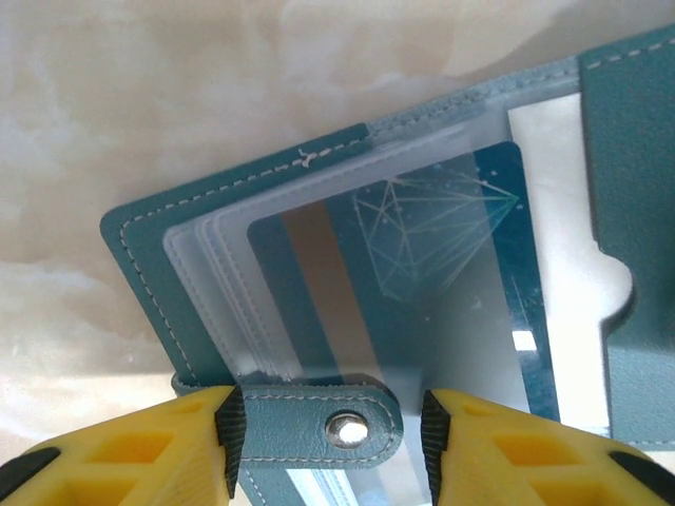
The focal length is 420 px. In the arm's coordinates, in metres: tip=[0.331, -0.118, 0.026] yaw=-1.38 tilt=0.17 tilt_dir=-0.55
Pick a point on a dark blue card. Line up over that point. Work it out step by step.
Dark blue card: pixel (422, 274)
Spot straight below the gripper: (334, 407)
Error right in the image ≈ 0.018 m
Error up in the image ≈ 0.032 m
Image right, in the arm's axes = (cos(yaw), sin(yaw)) = (cos(-1.38), sin(-1.38)) = (0.190, -0.982)
Image up, in the arm's axes = (-sin(yaw), cos(yaw)) = (0.982, 0.190)
Move = error right × image right + error up × image up = 0.018 × (0.190, -0.982) + 0.032 × (0.982, 0.190) = (0.035, -0.012) m
New position = tip + move = (0.331, -0.118) + (0.035, -0.012) = (0.366, -0.130) m
Length of the move = √(0.035² + (-0.012)²) = 0.037 m
Already lined up (within 0.02 m)? 0.037 ≥ 0.02, so no
